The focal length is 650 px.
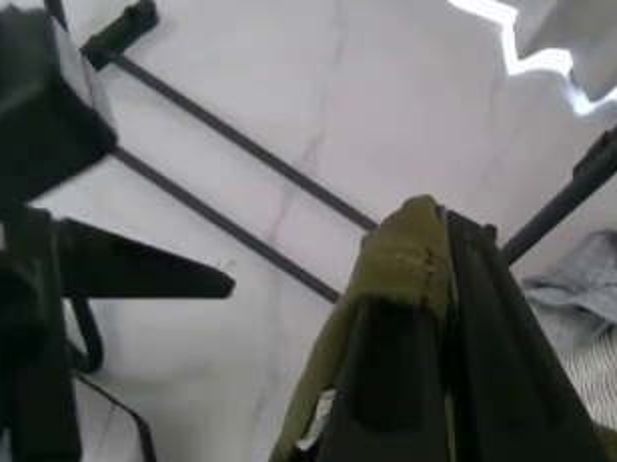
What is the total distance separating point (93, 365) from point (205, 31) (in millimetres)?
654

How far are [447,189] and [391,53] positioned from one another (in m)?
0.311

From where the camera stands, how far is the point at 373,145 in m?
1.174

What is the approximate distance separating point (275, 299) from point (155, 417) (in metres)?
0.243

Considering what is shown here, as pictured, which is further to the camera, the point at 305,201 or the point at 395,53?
the point at 395,53

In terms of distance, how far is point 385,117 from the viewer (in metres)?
1.206

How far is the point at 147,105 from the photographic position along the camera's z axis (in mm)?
1126

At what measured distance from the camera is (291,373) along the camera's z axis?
37.78 inches

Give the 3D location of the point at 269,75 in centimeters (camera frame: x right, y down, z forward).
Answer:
(-6.7, -28.5, 120.4)

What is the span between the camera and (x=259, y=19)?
4.123 ft

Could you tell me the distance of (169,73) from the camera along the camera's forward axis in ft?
3.835

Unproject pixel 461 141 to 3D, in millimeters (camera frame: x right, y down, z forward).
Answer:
(293, -171, 1212)

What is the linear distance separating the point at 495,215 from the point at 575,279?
633mm

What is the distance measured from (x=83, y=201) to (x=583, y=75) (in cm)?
97.4

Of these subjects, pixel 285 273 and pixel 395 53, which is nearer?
pixel 285 273

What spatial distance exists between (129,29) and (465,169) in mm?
643

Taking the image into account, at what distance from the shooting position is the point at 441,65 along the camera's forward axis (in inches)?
50.49

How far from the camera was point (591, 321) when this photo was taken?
1.817ft

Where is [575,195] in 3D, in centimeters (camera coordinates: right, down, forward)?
(27.4, -3.7, 64.0)

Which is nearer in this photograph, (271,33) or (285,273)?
(285,273)

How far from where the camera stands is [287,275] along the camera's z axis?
1031 millimetres
